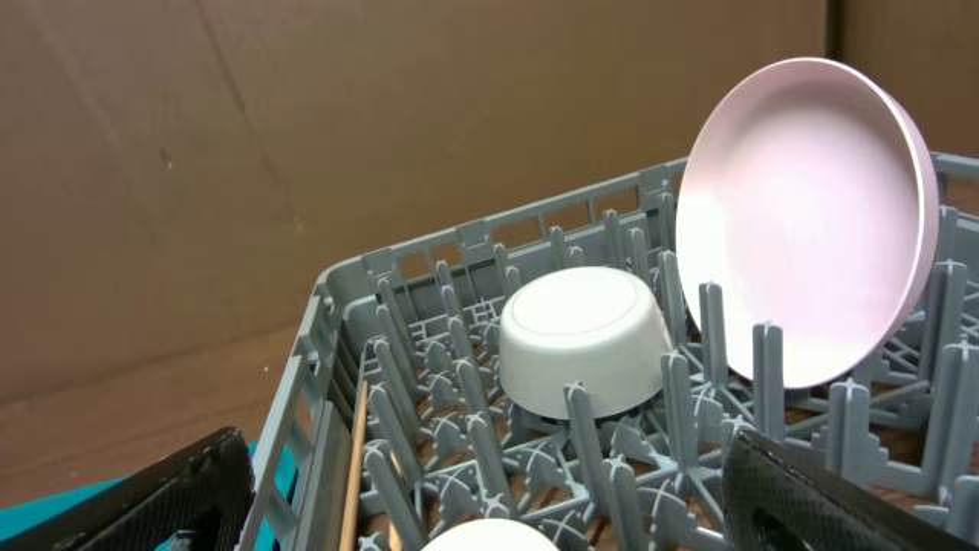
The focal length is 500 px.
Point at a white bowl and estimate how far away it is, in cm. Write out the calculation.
Position in the image: (583, 326)
Endpoints: (501, 346), (669, 338)
Size in the image = sqrt((669 - 501)^2 + (346 - 338)^2) = 168 px
Physical size ≈ 10.1 cm
Distance = focal length * physical size / size in the image = 500 * 10.1 / 168 = 30.1 cm
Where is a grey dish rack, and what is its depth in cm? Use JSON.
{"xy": [400, 334], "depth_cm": 45.9}
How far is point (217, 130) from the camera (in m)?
0.530
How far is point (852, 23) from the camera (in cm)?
53.9
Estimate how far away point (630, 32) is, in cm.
53.4
